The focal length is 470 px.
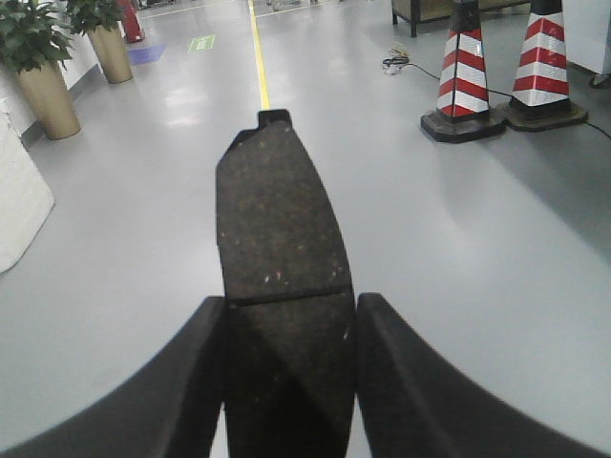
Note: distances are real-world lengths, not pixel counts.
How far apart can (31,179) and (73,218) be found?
0.275 metres

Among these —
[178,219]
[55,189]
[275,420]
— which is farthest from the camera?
[55,189]

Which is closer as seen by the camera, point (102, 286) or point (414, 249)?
point (414, 249)

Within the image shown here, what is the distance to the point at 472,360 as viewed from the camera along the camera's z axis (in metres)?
1.267

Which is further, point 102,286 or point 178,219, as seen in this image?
point 178,219

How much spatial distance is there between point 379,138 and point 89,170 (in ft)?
5.654

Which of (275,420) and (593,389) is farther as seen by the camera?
(593,389)

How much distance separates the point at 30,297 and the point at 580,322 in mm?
1906

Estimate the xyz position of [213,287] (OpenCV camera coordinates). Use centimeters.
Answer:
(-29.2, 28.7, 168.9)

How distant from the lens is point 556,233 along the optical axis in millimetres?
1647

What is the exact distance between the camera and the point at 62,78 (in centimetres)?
331.4

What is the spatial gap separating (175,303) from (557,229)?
1363 mm

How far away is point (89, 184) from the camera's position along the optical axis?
266.0 cm

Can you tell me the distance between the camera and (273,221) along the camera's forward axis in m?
0.124

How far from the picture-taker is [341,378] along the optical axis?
0.115 meters

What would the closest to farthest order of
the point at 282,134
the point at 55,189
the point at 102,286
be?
1. the point at 282,134
2. the point at 102,286
3. the point at 55,189

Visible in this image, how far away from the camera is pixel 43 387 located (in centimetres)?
143.9

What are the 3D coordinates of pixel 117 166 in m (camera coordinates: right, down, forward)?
(-1.050, -0.246, 2.806)

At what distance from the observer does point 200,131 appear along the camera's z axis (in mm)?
3063

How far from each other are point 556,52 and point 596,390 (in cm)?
166.7

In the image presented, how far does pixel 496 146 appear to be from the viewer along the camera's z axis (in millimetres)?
2237

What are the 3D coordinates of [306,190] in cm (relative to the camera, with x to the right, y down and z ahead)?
(0.4, -0.5, 13.7)

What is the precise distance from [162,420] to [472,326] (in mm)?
1428
